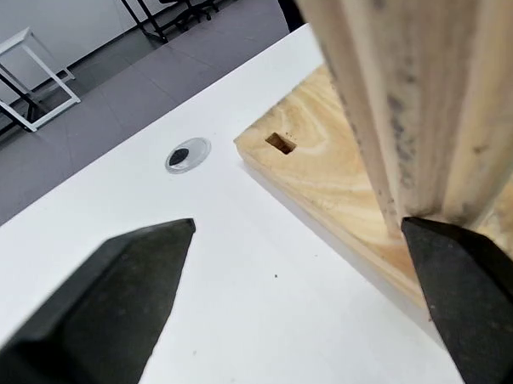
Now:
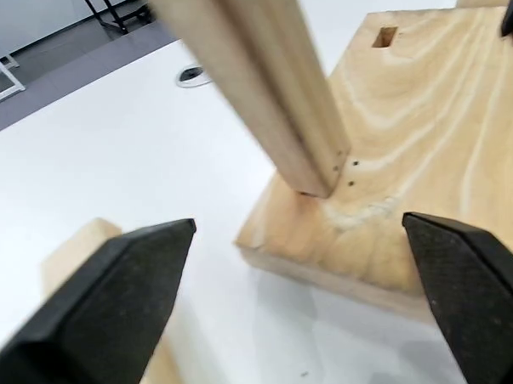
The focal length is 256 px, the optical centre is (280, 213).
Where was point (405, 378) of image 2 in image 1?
out of view
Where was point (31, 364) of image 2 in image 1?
on the gripper
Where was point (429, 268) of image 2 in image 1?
on the gripper
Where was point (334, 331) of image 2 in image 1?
out of view
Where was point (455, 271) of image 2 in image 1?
on the gripper
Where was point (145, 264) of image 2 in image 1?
on the gripper
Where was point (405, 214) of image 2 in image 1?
on the gripper
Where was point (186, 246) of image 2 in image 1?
on the gripper
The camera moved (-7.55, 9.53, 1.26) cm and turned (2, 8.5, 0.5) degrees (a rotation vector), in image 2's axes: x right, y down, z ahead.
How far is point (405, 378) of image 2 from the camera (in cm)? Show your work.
In image 1: out of view, so can't triangulate
Depth by eye: about 10.4 cm
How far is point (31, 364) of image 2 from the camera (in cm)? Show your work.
In image 1: it moves with the camera, so can't triangulate
Depth by eye: about 4.3 cm
